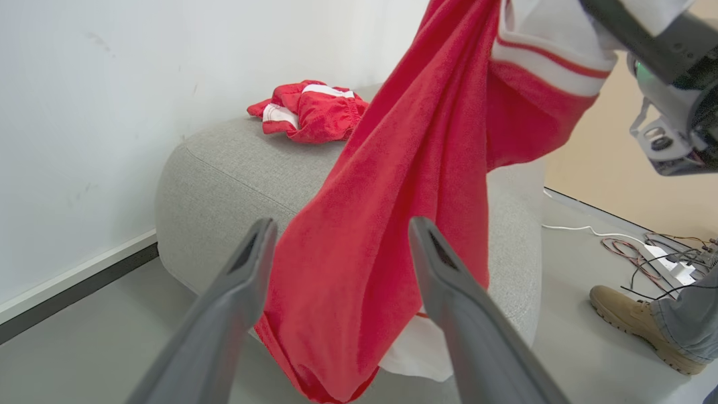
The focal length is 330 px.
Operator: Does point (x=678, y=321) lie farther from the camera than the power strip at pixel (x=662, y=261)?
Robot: no
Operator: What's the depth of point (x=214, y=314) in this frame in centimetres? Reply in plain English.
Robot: Approximately 7.0 centimeters.
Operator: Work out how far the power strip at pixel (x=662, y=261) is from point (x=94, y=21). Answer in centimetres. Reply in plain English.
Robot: Just about 166.4 centimeters.
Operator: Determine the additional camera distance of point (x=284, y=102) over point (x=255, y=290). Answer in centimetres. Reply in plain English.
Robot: Estimated 38.5 centimeters.
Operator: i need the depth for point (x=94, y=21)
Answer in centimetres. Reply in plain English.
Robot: Around 39.6 centimeters.
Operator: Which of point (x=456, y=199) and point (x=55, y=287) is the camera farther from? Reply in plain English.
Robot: Probably point (x=55, y=287).
